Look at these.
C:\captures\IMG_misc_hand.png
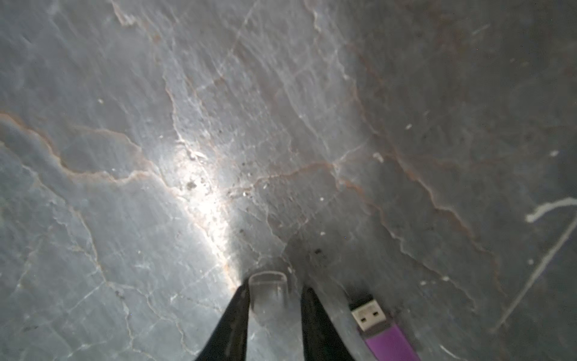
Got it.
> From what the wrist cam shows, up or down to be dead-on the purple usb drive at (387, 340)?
Down.
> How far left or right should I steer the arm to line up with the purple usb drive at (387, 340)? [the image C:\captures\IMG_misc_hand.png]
Right: 4.9 cm.
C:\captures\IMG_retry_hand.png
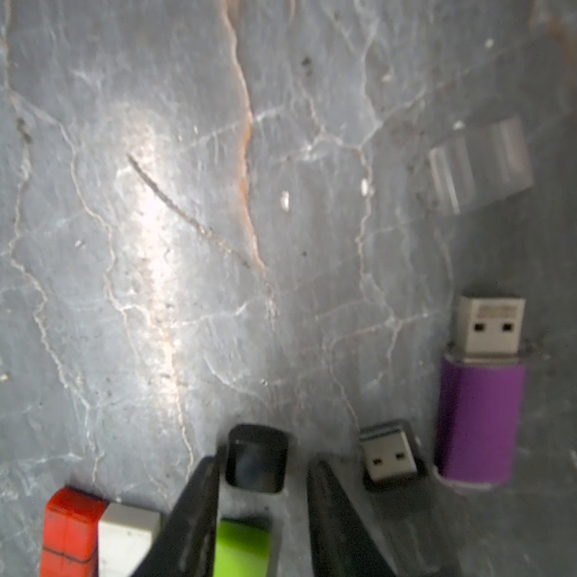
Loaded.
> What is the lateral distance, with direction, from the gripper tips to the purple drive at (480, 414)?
Right: 5.0 cm.
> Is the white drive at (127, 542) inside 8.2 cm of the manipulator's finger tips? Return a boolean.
True
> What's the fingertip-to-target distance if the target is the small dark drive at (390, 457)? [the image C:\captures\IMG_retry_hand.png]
Around 3.4 cm.
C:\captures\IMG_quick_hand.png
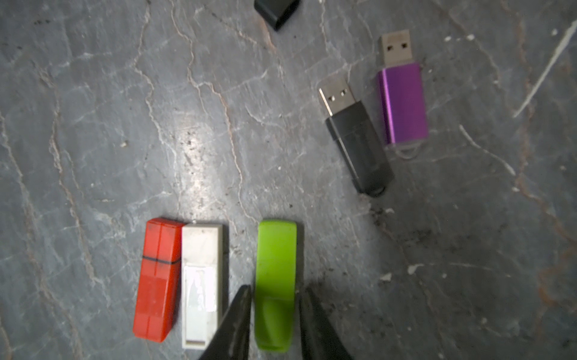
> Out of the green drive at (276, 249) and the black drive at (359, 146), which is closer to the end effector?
The green drive.
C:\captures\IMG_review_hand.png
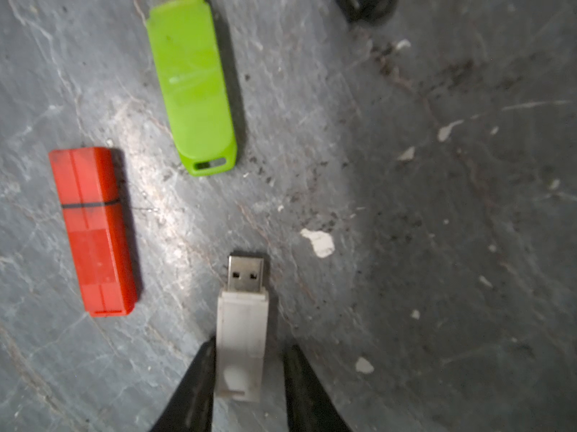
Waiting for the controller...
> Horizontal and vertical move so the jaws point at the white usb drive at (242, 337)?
Left: 0.4 cm / up: 1.3 cm.
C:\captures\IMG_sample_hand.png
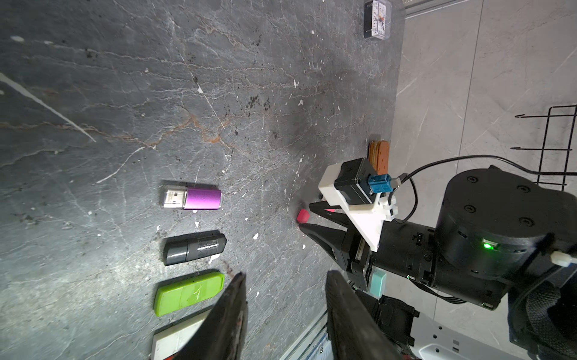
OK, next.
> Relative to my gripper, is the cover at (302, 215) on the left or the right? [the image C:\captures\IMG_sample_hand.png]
Right.
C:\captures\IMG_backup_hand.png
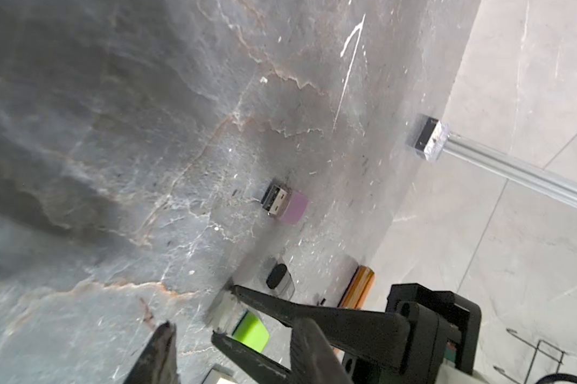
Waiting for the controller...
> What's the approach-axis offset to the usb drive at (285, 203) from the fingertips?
Around 8.7 cm.
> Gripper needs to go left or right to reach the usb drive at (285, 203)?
Right.
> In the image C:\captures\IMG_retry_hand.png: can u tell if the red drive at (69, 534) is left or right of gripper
Left.
